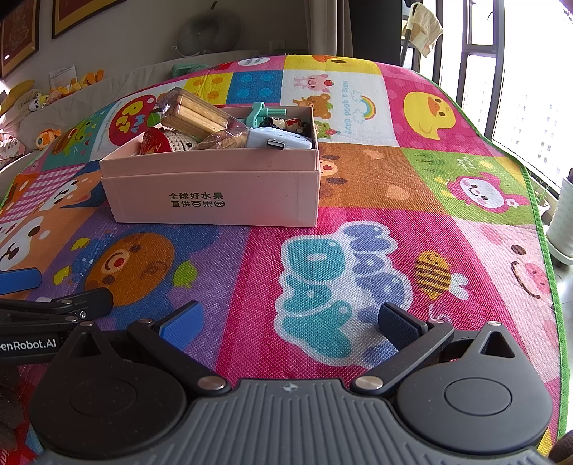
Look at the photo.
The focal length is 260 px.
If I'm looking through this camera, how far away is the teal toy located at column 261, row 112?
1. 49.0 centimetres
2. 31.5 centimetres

2.

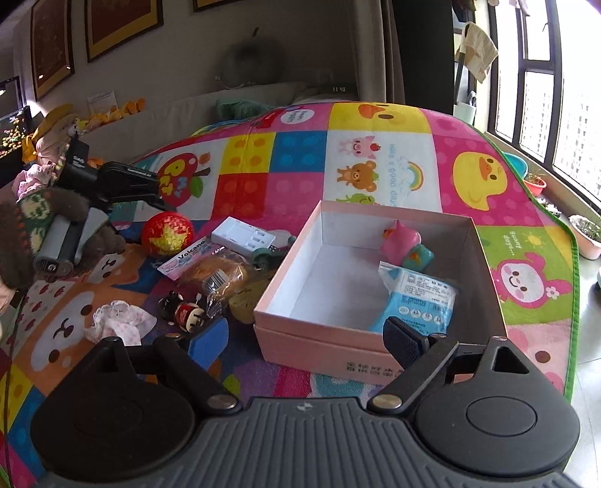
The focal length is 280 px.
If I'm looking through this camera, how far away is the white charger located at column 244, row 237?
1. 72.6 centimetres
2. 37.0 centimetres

2.

